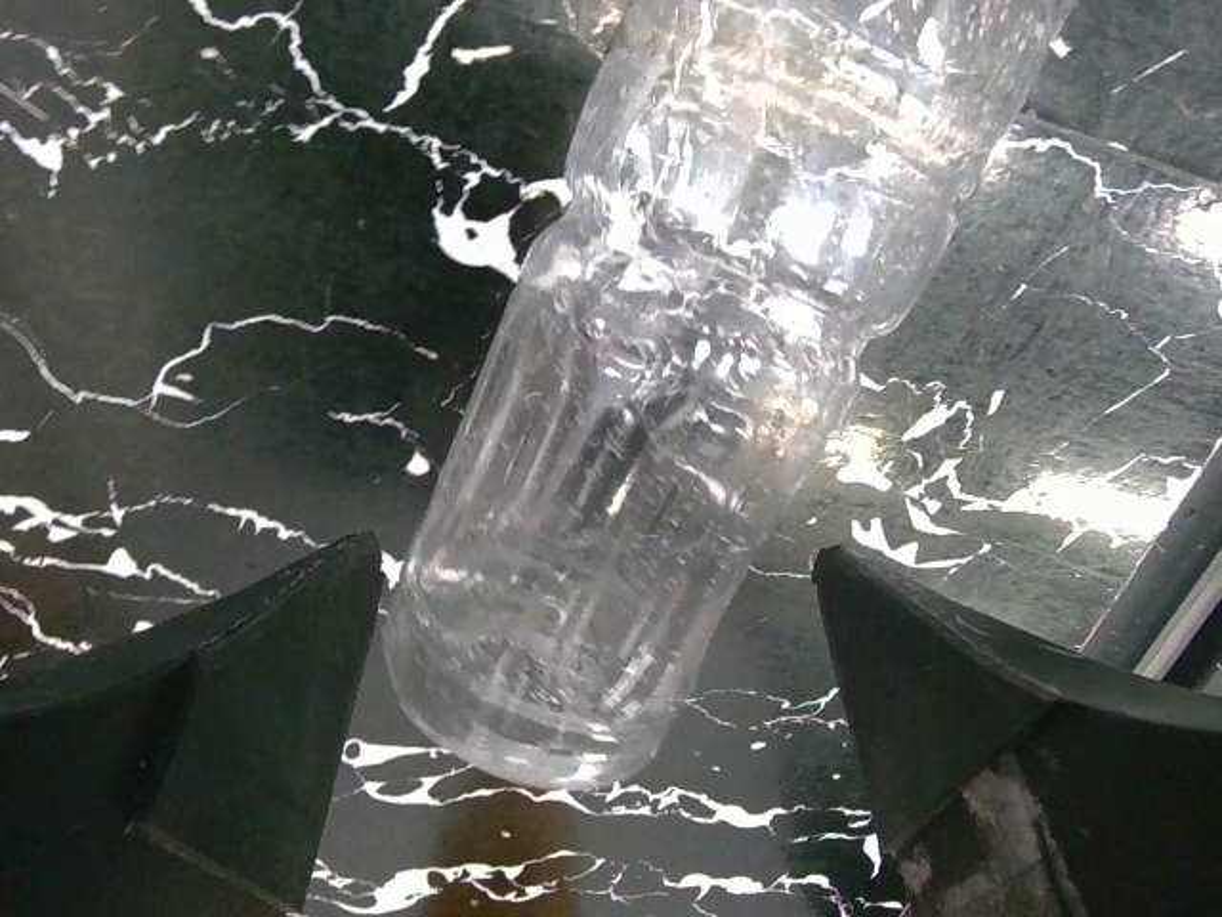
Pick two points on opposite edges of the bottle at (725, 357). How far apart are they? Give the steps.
True size: about 8.4 cm
Edge pixels: (529, 254), (842, 419)
Size in pixels = sqrt((842 - 529)^2 + (419 - 254)^2) = 354 px
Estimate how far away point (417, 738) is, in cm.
21.9
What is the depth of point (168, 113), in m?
0.15
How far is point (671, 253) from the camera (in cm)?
15.2
